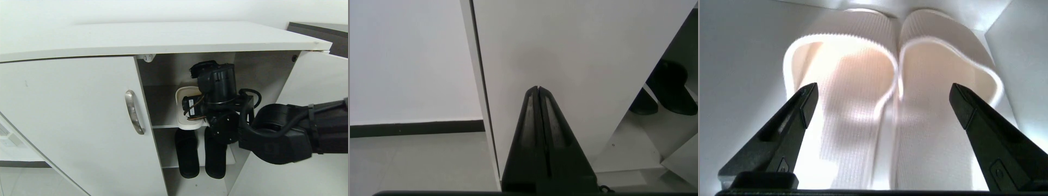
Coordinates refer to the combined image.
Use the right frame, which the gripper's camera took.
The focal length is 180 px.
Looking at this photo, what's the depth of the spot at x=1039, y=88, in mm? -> 179 millimeters.
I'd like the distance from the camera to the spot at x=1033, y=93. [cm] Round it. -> 19 centimeters.
